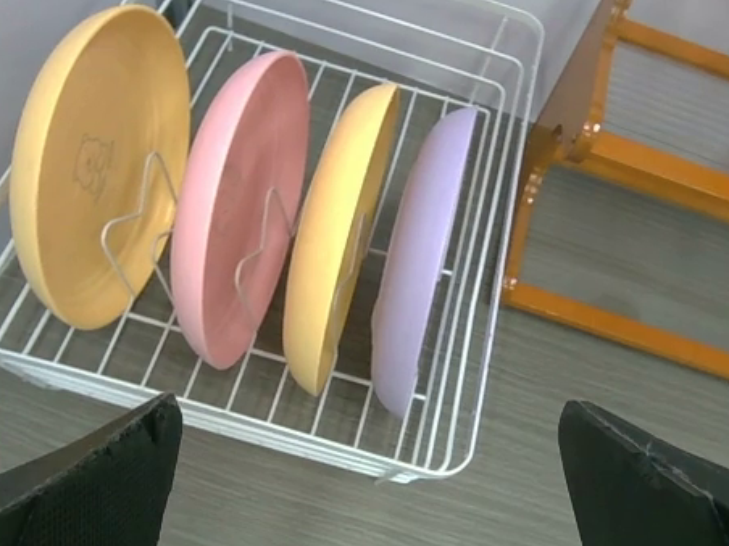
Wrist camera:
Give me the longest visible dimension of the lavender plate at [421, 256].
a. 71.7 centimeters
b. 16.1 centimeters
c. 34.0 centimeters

b. 16.1 centimeters

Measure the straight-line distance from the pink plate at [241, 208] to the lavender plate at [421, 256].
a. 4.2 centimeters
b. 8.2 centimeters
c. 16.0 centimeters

c. 16.0 centimeters

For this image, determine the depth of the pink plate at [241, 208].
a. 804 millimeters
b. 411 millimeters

b. 411 millimeters

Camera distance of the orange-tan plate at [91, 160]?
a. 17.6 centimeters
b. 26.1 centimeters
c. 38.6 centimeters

c. 38.6 centimeters

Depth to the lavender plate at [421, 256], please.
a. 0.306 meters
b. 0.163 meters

a. 0.306 meters

